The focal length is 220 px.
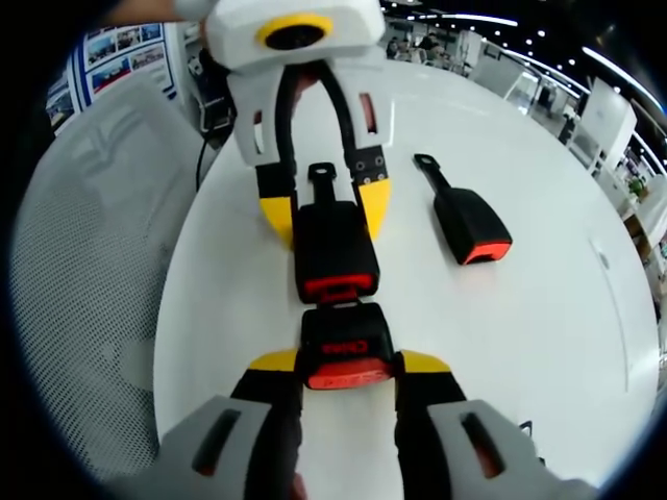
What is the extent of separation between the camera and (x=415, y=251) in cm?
16.4

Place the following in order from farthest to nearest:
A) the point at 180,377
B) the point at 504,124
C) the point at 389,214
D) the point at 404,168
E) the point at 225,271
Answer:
the point at 504,124 > the point at 404,168 > the point at 389,214 > the point at 225,271 > the point at 180,377

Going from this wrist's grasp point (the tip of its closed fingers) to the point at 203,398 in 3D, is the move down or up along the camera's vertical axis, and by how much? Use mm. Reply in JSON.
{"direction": "down", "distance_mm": 32}

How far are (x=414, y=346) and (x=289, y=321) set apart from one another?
81 mm

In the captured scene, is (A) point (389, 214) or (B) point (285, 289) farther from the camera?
(A) point (389, 214)

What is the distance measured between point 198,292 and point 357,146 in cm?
15.3

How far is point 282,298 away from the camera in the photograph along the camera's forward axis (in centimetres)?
14.3

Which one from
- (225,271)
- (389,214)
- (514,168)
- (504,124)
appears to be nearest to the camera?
(225,271)

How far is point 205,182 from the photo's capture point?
216 millimetres

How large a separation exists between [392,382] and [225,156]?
0.308m

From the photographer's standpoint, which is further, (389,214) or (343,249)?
(389,214)

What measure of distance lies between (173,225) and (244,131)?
0.165m

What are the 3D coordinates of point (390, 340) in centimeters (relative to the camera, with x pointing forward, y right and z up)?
(10.6, 2.6, -4.4)

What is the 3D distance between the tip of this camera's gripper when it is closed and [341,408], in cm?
3.4

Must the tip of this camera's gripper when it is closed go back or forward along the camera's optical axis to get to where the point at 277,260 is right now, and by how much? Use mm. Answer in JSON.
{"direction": "forward", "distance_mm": 34}

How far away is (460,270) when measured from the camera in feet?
0.509

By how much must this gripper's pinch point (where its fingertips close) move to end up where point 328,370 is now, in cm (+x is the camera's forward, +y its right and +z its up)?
(-3.5, -0.9, 0.9)

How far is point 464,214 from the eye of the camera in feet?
0.498

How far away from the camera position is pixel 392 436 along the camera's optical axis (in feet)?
0.307

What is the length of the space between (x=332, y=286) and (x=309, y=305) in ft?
0.088

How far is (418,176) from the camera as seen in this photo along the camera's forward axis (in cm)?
21.8

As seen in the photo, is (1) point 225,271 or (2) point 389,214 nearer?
(1) point 225,271

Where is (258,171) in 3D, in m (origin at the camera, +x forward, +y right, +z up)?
(0.121, -0.050, 0.051)

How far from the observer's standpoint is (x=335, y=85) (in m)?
0.097

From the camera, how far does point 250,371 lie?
0.080 metres

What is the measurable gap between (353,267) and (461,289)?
0.287ft

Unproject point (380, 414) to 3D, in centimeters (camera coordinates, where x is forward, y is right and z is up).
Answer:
(10.2, 2.3, -9.3)
